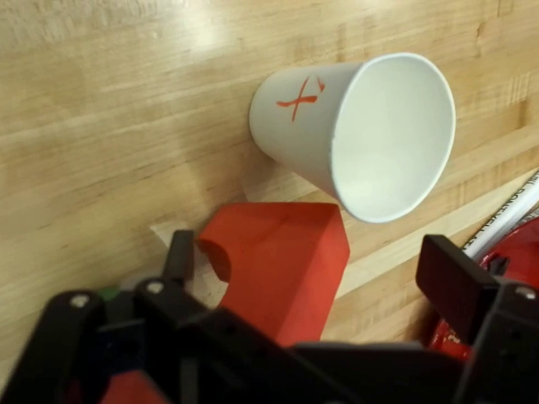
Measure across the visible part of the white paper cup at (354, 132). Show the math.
Physical span ≈ 7.3 cm
Opposite edges: (344, 63), (367, 221)
Span in pixels = √((367 - 344)² + (221 - 63)²) = 160 px
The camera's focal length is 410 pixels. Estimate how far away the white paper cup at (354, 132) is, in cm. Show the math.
Depth = focal length × physical span / span in pixels = 410 × 7.3 / 160 = 18.7 cm
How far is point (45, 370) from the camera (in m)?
0.08
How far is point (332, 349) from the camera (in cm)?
9.4
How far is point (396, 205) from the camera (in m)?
0.21
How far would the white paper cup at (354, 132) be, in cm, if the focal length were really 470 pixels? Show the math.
Depth = focal length × physical span / span in pixels = 470 × 7.3 / 160 = 21.4 cm
